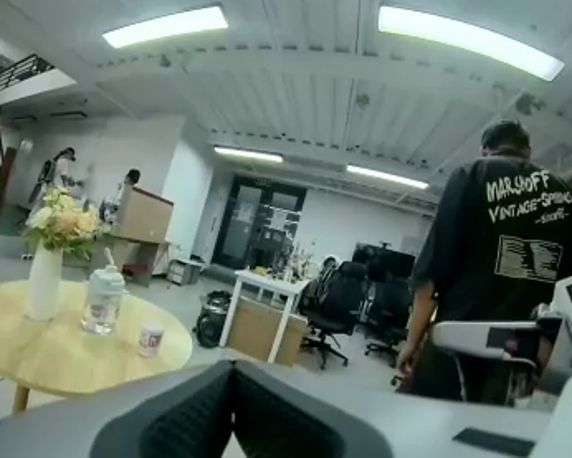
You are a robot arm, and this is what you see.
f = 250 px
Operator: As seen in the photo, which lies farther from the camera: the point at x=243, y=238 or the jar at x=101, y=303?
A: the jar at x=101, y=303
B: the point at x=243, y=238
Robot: B
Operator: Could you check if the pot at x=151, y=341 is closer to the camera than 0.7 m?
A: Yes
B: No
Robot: A
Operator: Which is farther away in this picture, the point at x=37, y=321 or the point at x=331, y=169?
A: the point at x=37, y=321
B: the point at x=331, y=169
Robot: B
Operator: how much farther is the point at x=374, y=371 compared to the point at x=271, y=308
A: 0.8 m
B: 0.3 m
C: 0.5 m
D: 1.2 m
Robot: C
